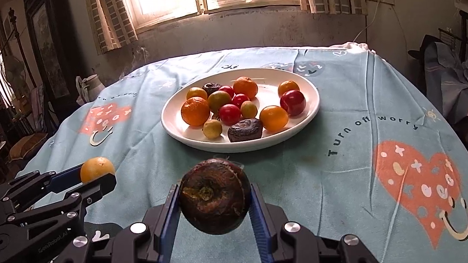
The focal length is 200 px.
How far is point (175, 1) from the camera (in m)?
0.994
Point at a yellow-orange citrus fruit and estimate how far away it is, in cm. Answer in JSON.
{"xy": [97, 169], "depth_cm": 17.0}
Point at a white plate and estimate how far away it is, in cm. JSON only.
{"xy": [313, 108], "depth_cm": 26.0}
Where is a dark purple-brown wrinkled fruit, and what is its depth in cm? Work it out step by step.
Location: (215, 201)
Endpoints: (179, 194), (250, 197)
Size in the image = sqrt((250 - 179)**2 + (197 - 194)**2) = 71 px
Physical size ~ 3.9 cm
Depth = focal length * physical size / size in the image = 200 * 3.9 / 71 = 11.0 cm
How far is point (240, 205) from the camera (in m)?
0.104
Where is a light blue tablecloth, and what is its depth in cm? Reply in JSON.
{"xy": [351, 187], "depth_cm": 17.0}
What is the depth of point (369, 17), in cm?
69.5
